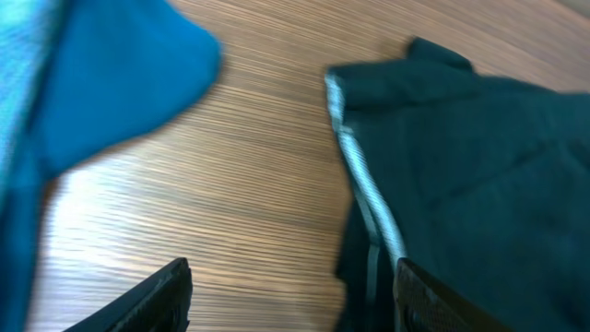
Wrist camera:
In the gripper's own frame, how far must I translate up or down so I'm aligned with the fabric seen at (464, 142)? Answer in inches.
down by 0.9 inches

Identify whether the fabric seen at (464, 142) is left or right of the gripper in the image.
right

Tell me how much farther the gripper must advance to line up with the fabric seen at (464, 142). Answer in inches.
6.8 inches

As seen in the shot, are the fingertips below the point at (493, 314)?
no

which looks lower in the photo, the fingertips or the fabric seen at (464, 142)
the fingertips

